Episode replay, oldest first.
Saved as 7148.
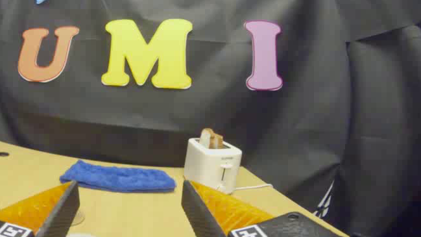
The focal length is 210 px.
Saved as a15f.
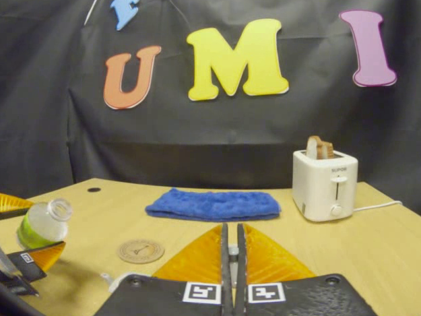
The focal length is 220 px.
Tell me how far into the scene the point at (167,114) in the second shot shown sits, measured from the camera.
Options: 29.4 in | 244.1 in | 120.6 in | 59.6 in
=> 29.4 in
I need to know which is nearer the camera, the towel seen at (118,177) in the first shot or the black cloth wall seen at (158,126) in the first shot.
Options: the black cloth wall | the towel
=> the towel
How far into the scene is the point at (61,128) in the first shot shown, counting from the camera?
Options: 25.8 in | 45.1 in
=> 25.8 in
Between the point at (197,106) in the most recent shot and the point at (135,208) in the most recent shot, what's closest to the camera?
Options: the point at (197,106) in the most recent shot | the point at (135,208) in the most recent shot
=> the point at (135,208) in the most recent shot
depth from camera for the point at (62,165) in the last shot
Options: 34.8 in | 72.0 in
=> 34.8 in
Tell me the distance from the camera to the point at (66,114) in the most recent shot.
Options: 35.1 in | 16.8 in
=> 35.1 in
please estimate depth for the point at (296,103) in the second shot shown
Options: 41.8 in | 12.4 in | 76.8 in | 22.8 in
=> 22.8 in
